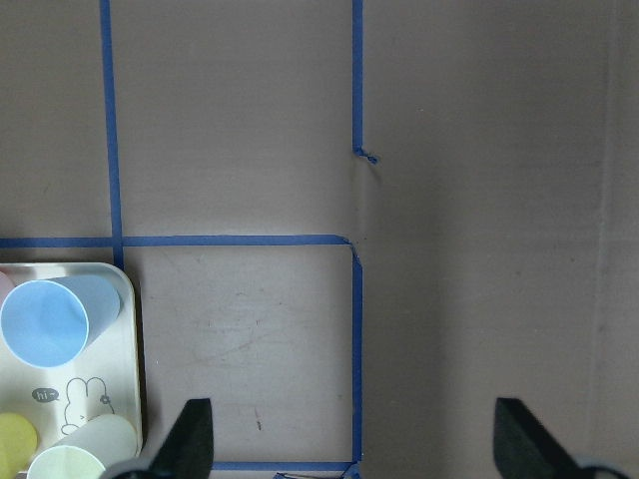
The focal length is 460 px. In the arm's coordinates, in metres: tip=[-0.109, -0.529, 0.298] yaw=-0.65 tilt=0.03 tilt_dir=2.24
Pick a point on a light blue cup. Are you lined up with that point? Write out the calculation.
Light blue cup: at (52, 318)
Spot straight below the gripper: (341, 269)
Offset right in the image ≈ -0.276 m
Offset up in the image ≈ -0.040 m
Image right, in the arm's axes = (cos(yaw), sin(yaw)) = (cos(-0.65), sin(-0.65)) = (0.796, -0.605)
Image up, in the arm's axes = (-sin(yaw), cos(yaw)) = (0.605, 0.796)
Move = offset right · image right + offset up · image up = -0.276 · (0.796, -0.605) + (-0.040) · (0.605, 0.796) = (-0.244, 0.135) m
Goal = tip + move = (-0.109, -0.529) + (-0.244, 0.135) = (-0.353, -0.394) m
Length of the move = √((-0.244)² + 0.135²) = 0.279 m
Lined up (within 0.02 m)? 0.279 ≥ 0.02, so no
